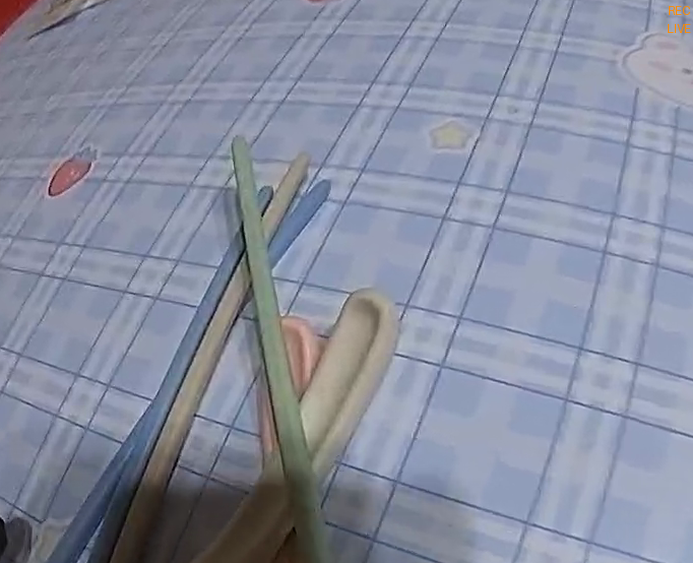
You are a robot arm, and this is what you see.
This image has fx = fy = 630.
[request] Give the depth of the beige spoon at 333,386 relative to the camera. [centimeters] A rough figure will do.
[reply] 15
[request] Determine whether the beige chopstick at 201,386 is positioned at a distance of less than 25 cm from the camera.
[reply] Yep.
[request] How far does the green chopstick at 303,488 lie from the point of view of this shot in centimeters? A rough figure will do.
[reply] 14
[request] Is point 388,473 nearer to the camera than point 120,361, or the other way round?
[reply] point 388,473
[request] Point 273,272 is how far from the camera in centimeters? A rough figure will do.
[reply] 20
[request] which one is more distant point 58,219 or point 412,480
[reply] point 58,219
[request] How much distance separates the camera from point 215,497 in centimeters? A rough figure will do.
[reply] 16
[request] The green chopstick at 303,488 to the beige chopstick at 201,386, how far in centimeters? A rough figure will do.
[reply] 6
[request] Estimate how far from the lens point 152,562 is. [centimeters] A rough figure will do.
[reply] 15
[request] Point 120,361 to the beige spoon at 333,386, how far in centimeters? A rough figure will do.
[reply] 9
